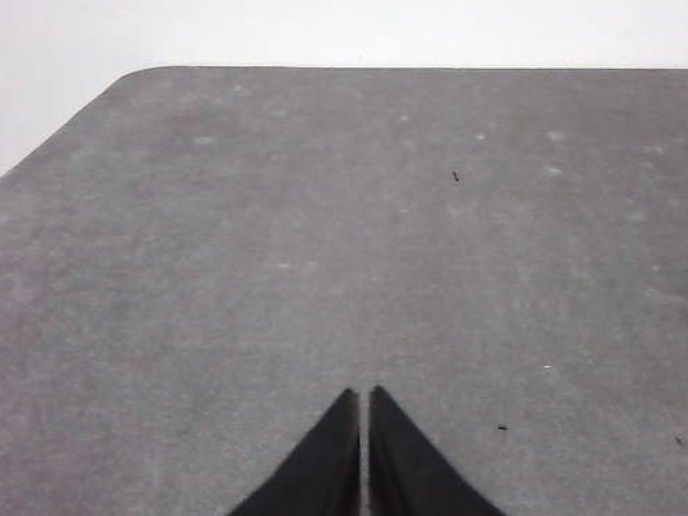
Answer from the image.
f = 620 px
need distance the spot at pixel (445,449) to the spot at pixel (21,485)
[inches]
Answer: 6.6
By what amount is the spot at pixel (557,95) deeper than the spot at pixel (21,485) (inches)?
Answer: 14.4
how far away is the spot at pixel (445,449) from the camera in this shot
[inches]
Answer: 10.1
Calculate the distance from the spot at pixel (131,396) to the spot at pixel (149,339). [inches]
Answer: 1.6
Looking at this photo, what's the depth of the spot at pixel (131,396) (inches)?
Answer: 11.3
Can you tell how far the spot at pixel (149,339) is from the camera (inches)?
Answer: 12.6
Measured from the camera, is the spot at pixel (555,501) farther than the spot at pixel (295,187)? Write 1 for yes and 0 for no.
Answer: 0
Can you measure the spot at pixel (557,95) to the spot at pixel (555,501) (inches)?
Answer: 18.6
